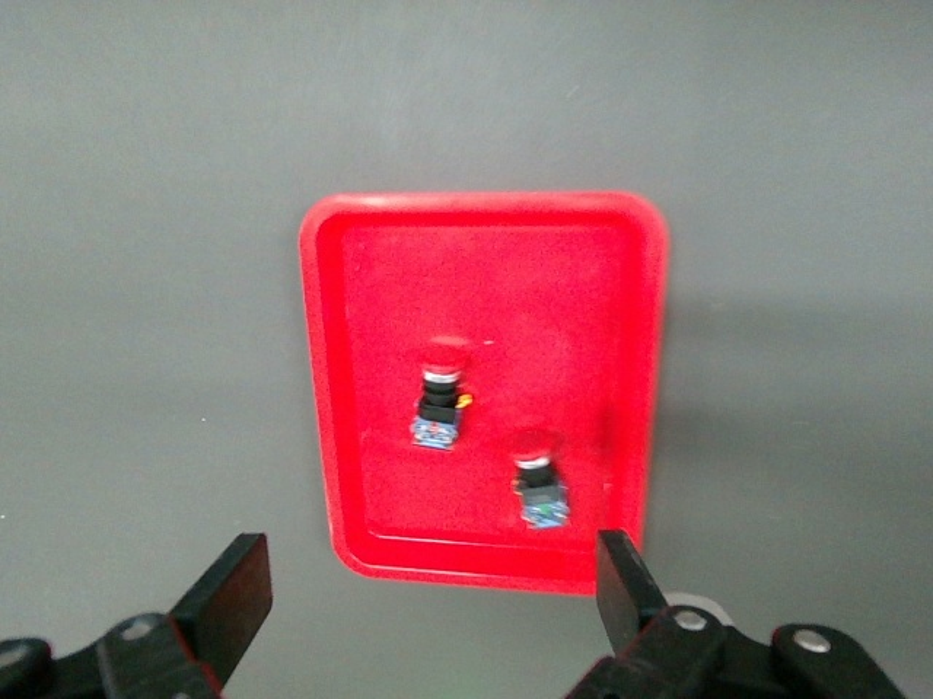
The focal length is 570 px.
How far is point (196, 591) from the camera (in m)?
0.12
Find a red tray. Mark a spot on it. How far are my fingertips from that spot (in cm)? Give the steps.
Where the fingertips would meet: pixel (435, 569), depth: about 16.4 cm
Red tray: pixel (338, 439), depth: about 48.1 cm
Ahead = object depth - fingertip depth = 48.1 - 16.4 = 31.7 cm
Right of the fingertips: about -10.2 cm
Down from the fingertips: about 0.9 cm
Distance = sqrt(ahead^2 + right^2 + down^2) = sqrt(31.7^2 + (-10.2)^2 + 0.9^2) = 33.3 cm
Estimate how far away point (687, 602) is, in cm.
50.5
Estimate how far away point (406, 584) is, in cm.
54.2
